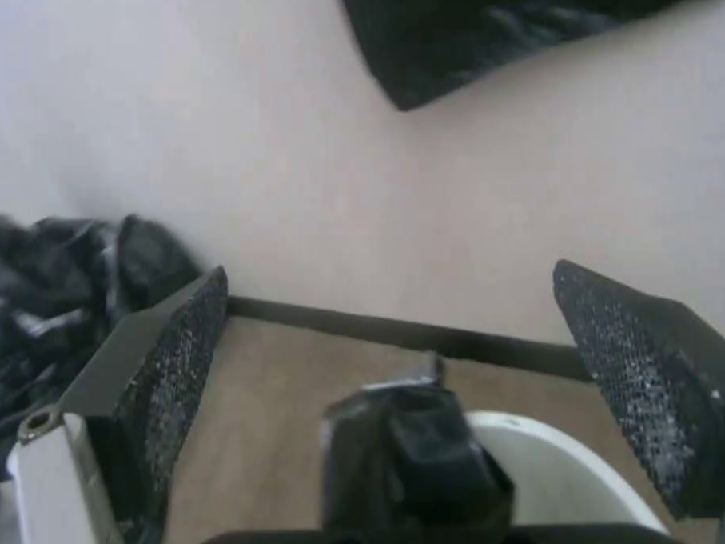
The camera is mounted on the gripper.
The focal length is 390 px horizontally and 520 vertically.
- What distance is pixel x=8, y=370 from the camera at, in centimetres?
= 56.1
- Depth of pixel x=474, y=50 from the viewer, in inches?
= 14.5
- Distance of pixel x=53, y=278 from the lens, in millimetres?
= 619
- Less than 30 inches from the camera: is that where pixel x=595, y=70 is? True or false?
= True
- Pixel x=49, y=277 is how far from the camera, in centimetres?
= 61.8
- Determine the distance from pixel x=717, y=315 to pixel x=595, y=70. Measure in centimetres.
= 29.6
